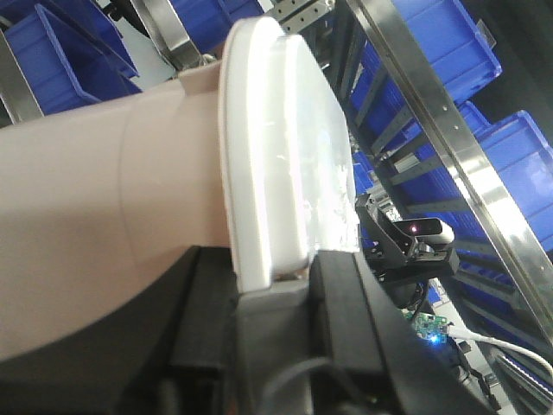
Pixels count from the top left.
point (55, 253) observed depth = 12.8 cm
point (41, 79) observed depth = 114.4 cm
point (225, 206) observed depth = 10.9 cm
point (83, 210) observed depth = 12.4 cm
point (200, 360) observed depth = 7.1 cm
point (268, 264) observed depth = 9.5 cm
